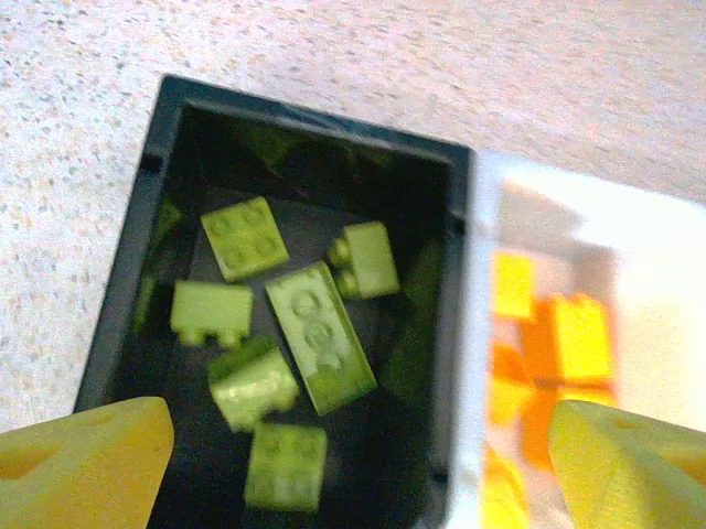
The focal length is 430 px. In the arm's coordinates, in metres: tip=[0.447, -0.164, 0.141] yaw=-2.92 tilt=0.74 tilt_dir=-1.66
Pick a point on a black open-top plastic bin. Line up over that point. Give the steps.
Black open-top plastic bin: at (135, 243)
Spot straight below the gripper: (301, 393)
Error right in the picture ~ -0.061 m
Error up in the picture ~ 0.050 m
Picture right, in the arm's axes = (cos(yaw), sin(yaw)) = (cos(-2.92), sin(-2.92)) = (-0.976, -0.220)
Picture up, in the arm's axes = (-sin(yaw), cos(yaw)) = (0.220, -0.976)
Move = error right * picture right + error up * picture up = -0.061 * (-0.976, -0.220) + 0.050 * (0.220, -0.976) = (0.071, -0.035) m
Target = tip + move = (0.447, -0.164) + (0.071, -0.035) = (0.518, -0.199) m
Distance to move = sqrt(0.071**2 + (-0.035)**2) = 0.079 m
Lined up already (within 0.02 m)? 0.079 >= 0.02, so no
